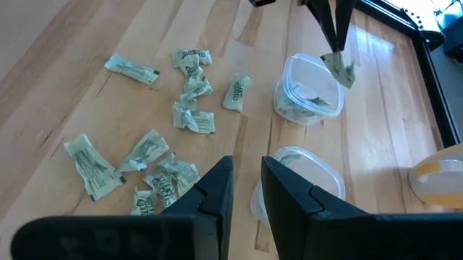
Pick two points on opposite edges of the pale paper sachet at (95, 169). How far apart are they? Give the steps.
Actual size ~ 5.9 cm
Endpoints: (76, 138), (109, 192)
Apparent size = sqrt((109 - 76)**2 + (192 - 138)**2) = 63 px
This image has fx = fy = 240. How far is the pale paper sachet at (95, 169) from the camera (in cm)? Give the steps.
Depth = focal length * actual size / apparent size = 240 * 5.9 / 63 = 22.5 cm
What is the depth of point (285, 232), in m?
0.076
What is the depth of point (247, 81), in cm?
32.9
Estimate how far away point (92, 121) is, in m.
0.244
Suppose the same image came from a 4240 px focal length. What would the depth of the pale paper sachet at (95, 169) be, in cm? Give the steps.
Depth = focal length * actual size / apparent size = 4240 * 5.9 / 63 = 397.1 cm
